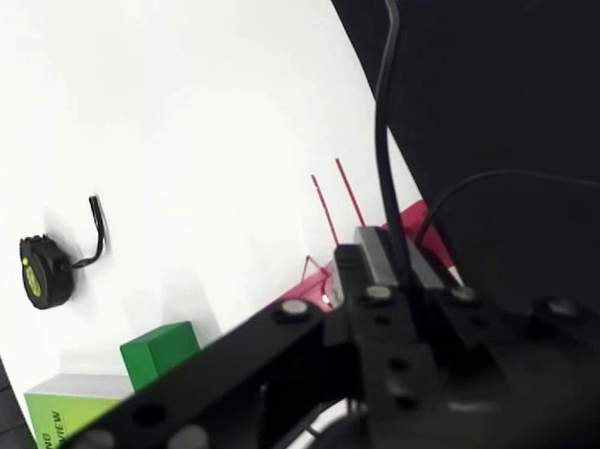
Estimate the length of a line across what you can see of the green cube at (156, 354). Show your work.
Actual size: about 7.0 cm
Opposite edges: (127, 369), (195, 336)
Apparent size = sqrt((195 - 127)^2 + (369 - 336)^2) = 76 px
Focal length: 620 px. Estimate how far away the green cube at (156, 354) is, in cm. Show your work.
Depth = focal length * actual size / apparent size = 620 * 7.0 / 76 = 57.1 cm
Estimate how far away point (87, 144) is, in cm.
64.7
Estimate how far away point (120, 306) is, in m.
0.679
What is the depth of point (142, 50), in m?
0.545
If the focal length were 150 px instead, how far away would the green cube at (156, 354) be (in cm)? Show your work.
Depth = focal length * actual size / apparent size = 150 * 7.0 / 76 = 13.8 cm
